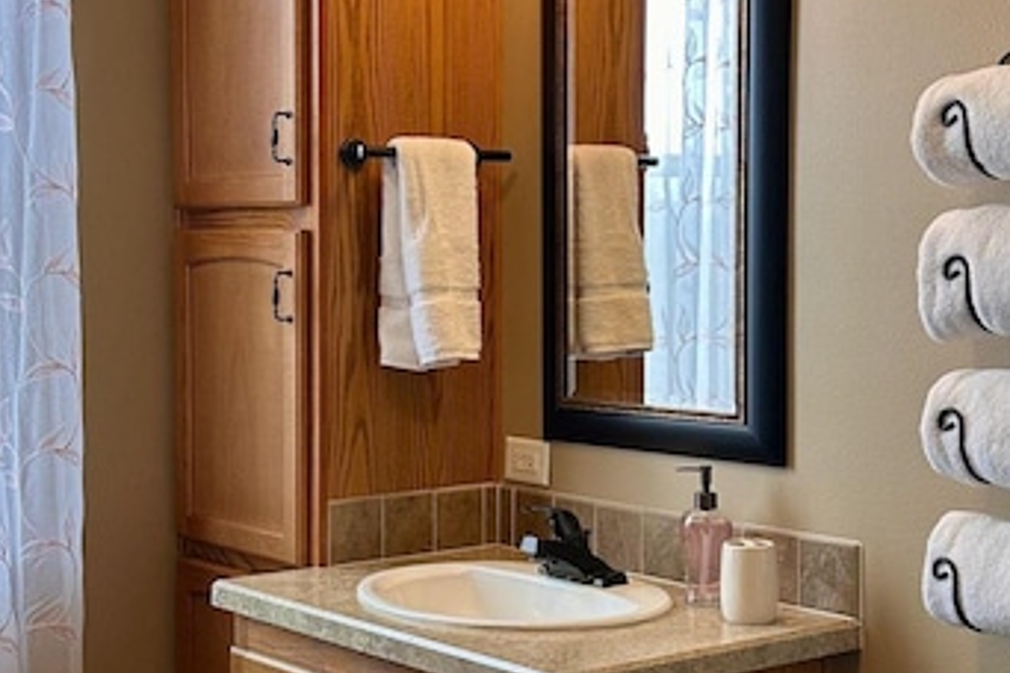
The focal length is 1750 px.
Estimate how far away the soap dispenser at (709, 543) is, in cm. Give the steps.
Opposite edges: (706, 463), (706, 604)
Physical size ≈ 22.5 cm
Size in the image = 604 - 463 = 141 px
Depth = focal length × physical size / size in the image = 1750 × 22.5 / 141 = 279.3 cm
